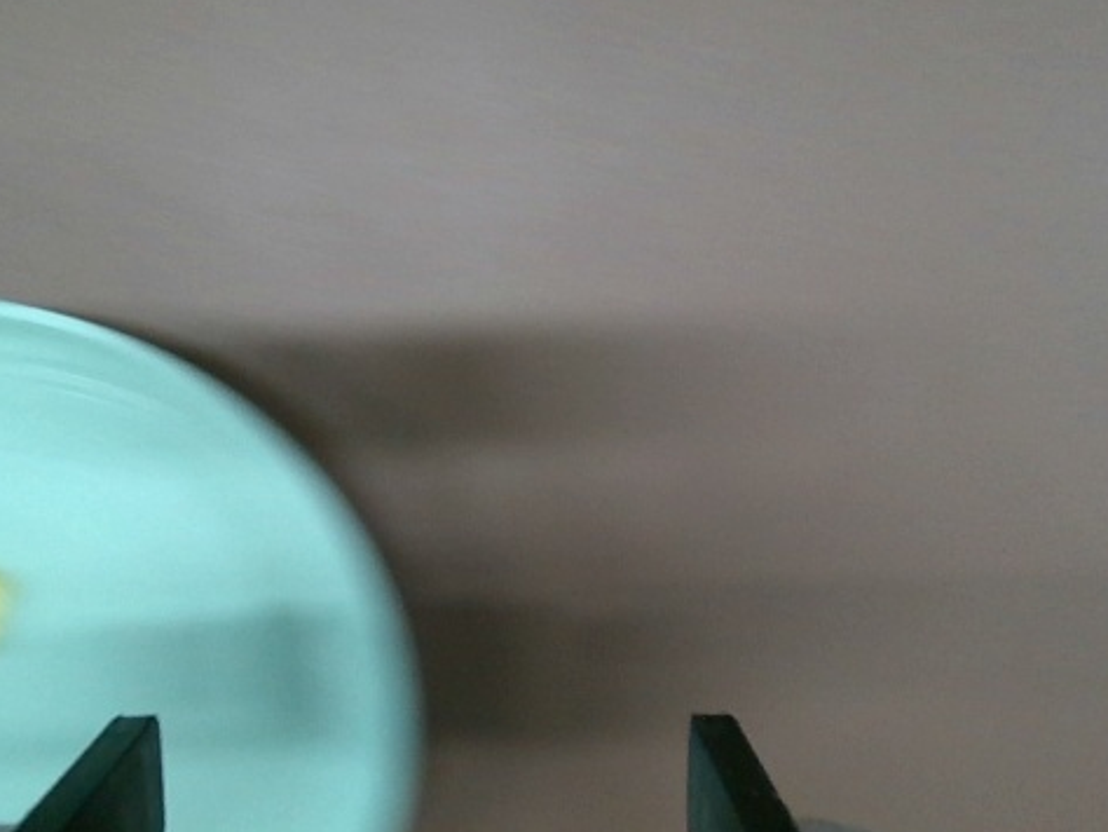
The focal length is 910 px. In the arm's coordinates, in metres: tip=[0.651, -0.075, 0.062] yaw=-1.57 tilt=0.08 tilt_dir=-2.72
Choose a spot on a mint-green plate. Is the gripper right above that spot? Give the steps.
Mint-green plate: at (193, 582)
Going straight down, the gripper lands at: (436, 587)
Gap right in the picture ≈ -0.060 m
Gap up in the picture ≈ 0.005 m
Picture right, in the arm's axes = (cos(yaw), sin(yaw)) = (cos(-1.57), sin(-1.57)) = (0.001, -1.000)
Picture up, in the arm's axes = (-sin(yaw), cos(yaw)) = (1.000, 0.001)
Move = gap right * picture right + gap up * picture up = -0.060 * (0.001, -1.000) + 0.005 * (1.000, 0.001) = (0.005, 0.060) m
New position = tip + move = (0.651, -0.075) + (0.005, 0.060) = (0.656, -0.015) m
Length of the move = sqrt(0.005^2 + 0.060^2) = 0.060 m
Lined up (within 0.02 m)? 0.060 >= 0.02, so no
